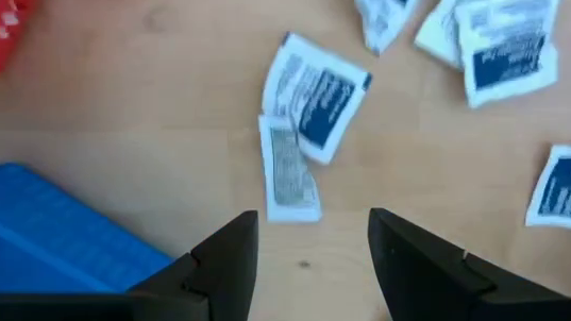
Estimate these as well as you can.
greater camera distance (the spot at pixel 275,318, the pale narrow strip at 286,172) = spot at pixel 275,318
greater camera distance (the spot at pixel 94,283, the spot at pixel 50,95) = spot at pixel 50,95
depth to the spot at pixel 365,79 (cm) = 17
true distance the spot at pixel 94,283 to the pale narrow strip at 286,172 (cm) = 10
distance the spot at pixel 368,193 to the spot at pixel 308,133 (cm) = 5
